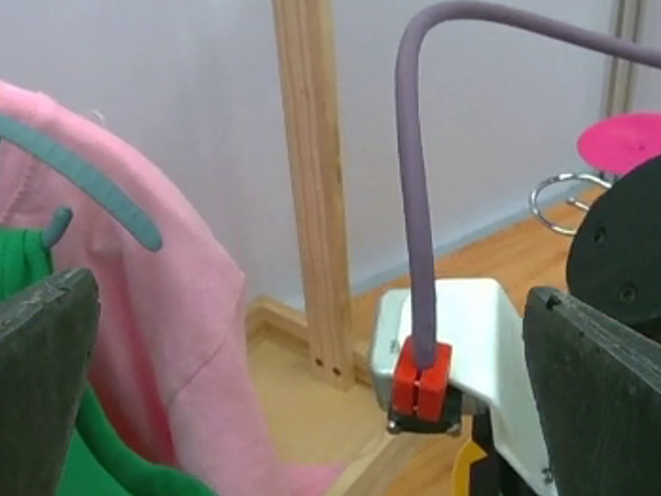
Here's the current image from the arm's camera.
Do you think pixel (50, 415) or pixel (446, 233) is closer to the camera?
Pixel (50, 415) and pixel (446, 233) differ in depth, and the closer of them is pixel (50, 415).
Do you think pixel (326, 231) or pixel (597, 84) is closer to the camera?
Pixel (326, 231) and pixel (597, 84) differ in depth, and the closer of them is pixel (326, 231).
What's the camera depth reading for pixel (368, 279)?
Pixel (368, 279) has a depth from the camera of 94.0cm.
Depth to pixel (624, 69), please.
Seen from the camera, pixel (624, 69) lies at a depth of 99.8cm.
